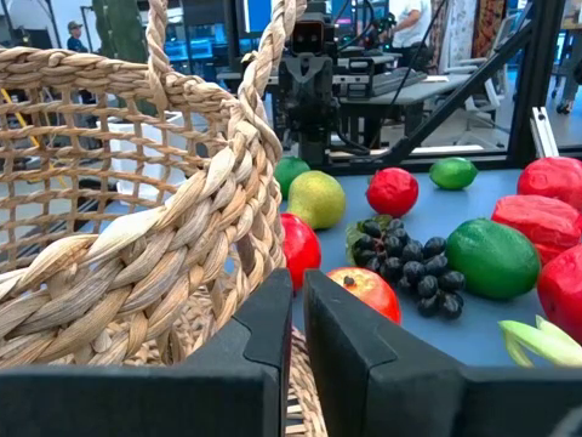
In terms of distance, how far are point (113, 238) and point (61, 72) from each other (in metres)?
0.21

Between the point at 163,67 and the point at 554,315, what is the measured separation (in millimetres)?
344

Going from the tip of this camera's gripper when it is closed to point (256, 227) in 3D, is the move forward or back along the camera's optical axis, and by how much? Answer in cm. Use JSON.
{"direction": "forward", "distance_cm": 5.9}

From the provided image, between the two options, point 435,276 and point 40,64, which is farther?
point 435,276

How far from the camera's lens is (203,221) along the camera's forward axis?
13.2cm

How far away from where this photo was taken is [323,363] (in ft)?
0.27

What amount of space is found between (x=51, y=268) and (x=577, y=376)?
0.10 metres

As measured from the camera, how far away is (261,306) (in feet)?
0.26

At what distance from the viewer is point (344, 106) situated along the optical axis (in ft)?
4.29

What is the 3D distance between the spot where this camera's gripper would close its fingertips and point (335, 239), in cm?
39.0

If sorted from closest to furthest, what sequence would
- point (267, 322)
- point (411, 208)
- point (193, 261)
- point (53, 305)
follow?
1. point (267, 322)
2. point (53, 305)
3. point (193, 261)
4. point (411, 208)

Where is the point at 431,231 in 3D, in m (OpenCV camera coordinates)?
(0.173, 0.016, 0.506)

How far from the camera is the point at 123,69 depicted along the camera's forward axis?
26.3 centimetres

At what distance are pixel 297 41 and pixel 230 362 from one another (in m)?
0.57

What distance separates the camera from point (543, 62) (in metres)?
0.67

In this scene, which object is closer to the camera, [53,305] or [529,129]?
[53,305]

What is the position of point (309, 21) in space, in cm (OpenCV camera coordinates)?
(2.5, -27.1, 54.4)

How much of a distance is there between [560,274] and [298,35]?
1.418ft

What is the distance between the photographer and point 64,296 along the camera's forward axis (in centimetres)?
9.8

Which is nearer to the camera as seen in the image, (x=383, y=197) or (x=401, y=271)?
(x=401, y=271)

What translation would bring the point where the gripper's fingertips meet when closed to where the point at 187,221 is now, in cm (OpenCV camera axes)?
(-3.5, -1.9, 1.8)

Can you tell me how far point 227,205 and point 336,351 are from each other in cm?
8.7

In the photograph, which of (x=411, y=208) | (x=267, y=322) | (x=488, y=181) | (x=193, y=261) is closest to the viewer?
(x=267, y=322)

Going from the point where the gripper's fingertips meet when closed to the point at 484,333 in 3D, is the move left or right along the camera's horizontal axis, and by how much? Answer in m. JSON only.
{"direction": "right", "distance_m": 0.157}

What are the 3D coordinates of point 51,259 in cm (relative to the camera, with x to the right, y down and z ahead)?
(-6.2, 1.1, 9.6)

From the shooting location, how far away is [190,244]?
0.430 ft

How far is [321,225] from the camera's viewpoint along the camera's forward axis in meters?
0.52
